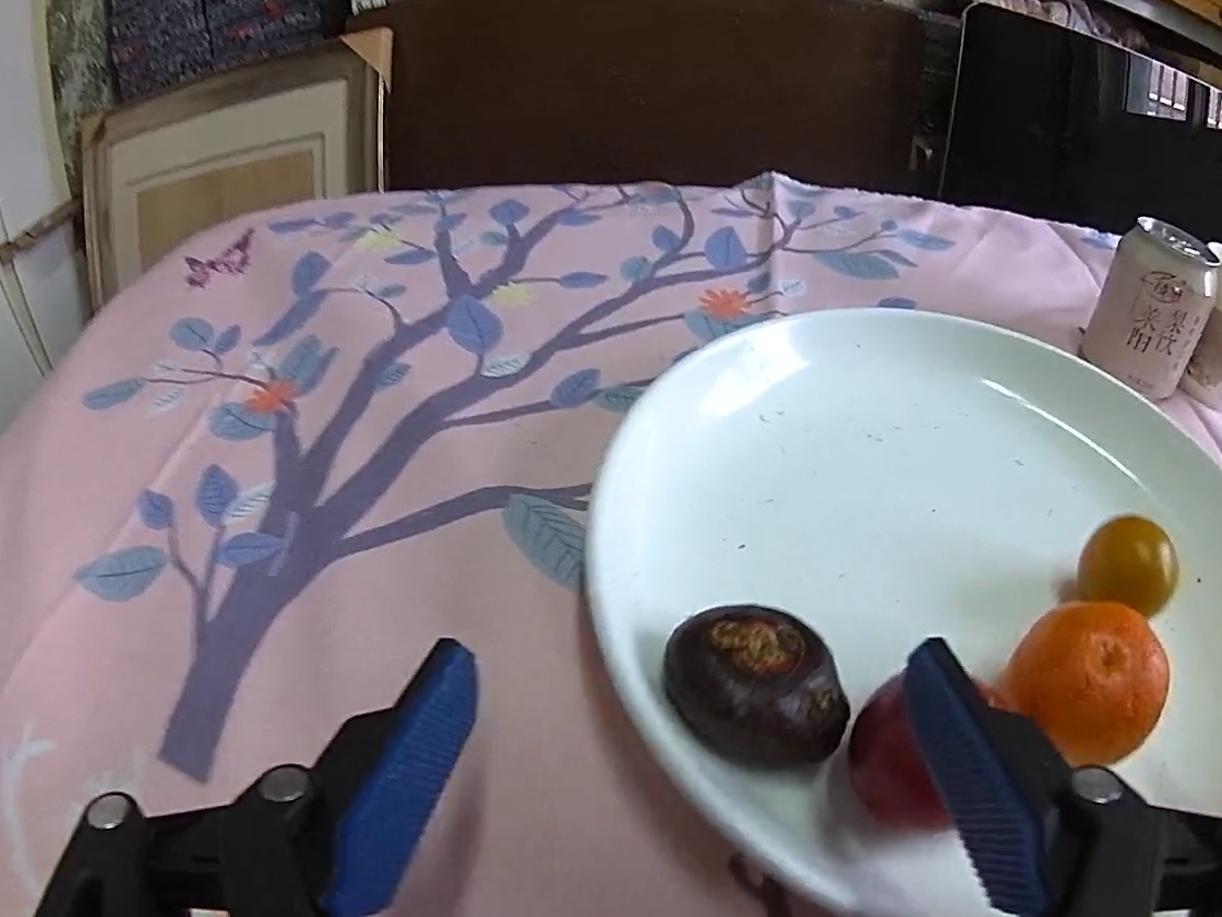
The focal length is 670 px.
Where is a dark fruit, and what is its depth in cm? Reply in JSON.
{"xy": [751, 676], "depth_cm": 15.2}
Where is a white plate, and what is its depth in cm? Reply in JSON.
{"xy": [890, 479], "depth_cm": 24.6}
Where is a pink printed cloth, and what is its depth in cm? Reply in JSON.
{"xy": [326, 444], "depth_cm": 24.5}
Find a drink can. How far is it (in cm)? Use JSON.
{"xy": [1157, 297], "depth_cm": 28.1}
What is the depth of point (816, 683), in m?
0.153
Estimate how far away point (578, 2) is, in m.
0.806
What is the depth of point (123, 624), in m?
0.172
